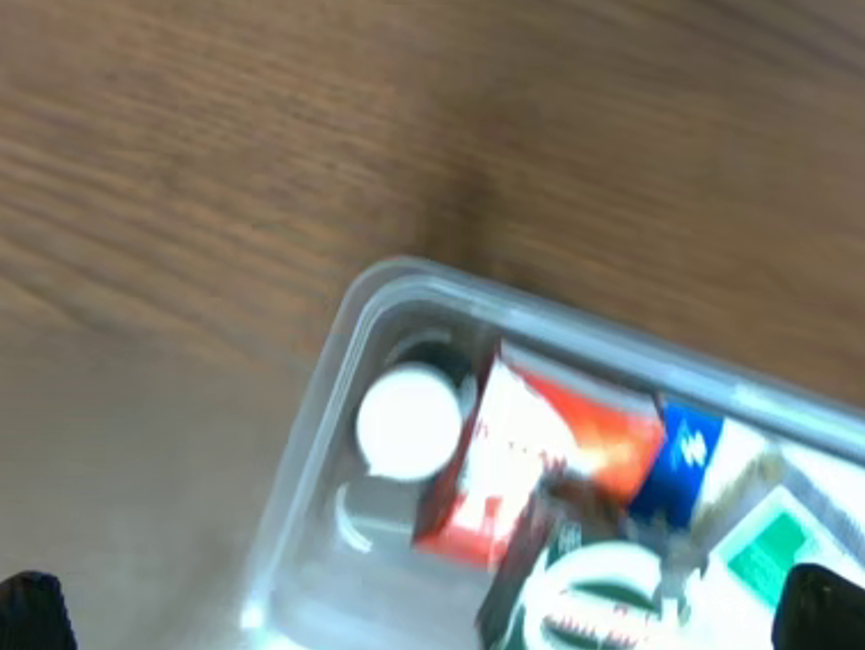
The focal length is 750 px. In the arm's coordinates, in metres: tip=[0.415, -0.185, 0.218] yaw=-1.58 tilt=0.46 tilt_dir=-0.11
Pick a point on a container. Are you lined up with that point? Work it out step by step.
Container: pixel (355, 596)
Going straight down, the gripper lands at: (380, 460)
Offset right in the picture ≈ -0.008 m
Offset up in the picture ≈ -0.078 m
Picture right, in the arm's axes = (cos(yaw), sin(yaw)) = (cos(-1.58), sin(-1.58)) = (-0.009, -1.000)
Picture up, in the arm's axes = (-sin(yaw), cos(yaw)) = (1.000, -0.009)
Move = offset right · picture right + offset up · picture up = -0.008 · (-0.009, -1.000) + (-0.078) · (1.000, -0.009) = (-0.078, 0.009) m
Target = tip + move = (0.415, -0.185) + (-0.078, 0.009) = (0.337, -0.176) m
Length of the move = √((-0.078)² + 0.009²) = 0.079 m
Lined up (within 0.02 m)? 0.079 ≥ 0.02, so no
